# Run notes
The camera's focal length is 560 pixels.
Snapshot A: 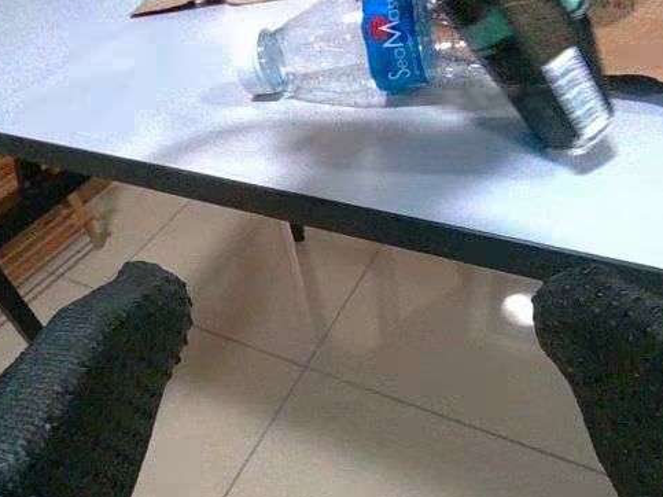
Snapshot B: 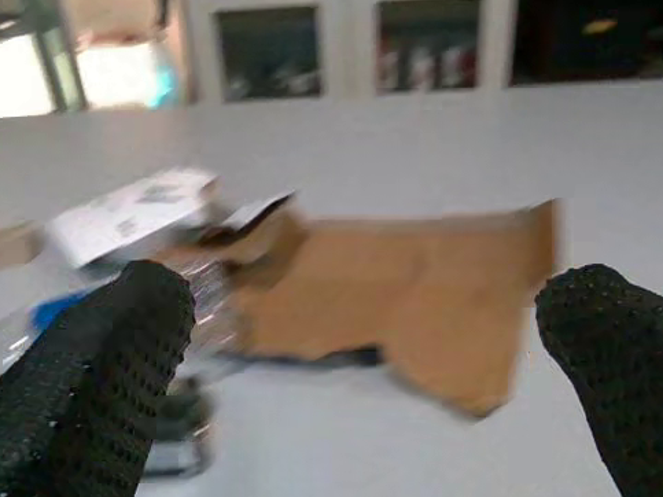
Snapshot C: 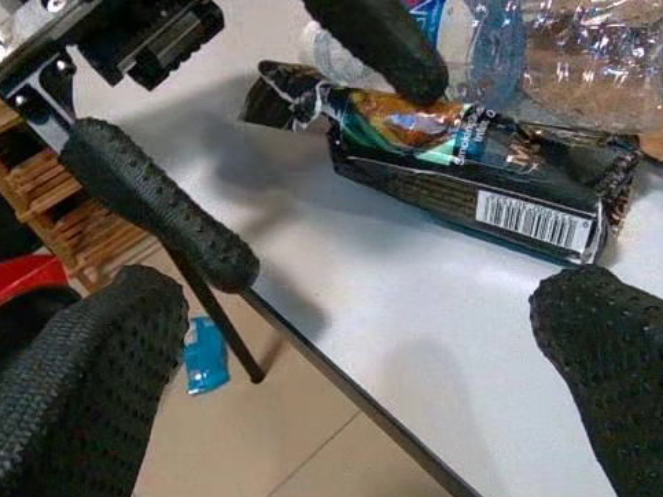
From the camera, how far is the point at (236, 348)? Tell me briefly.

Close to 35.9 in.

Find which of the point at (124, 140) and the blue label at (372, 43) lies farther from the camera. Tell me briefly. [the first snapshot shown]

The point at (124, 140) is further.

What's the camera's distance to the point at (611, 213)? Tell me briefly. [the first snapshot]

7.1 in, roughly.

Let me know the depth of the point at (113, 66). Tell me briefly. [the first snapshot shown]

13.8 in.

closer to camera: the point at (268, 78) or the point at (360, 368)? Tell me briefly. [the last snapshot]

The point at (360, 368).

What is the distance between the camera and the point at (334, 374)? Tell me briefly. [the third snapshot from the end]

I'd estimate 37.9 in.

